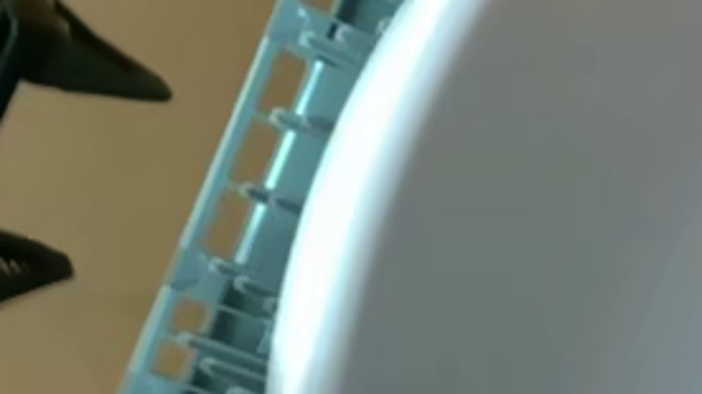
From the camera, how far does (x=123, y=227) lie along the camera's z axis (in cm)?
56.7

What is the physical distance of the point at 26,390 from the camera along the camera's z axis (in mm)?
550

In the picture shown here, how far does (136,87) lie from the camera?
293 millimetres

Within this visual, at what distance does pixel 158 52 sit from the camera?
1.872 ft

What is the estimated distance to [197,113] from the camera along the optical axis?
0.581 m
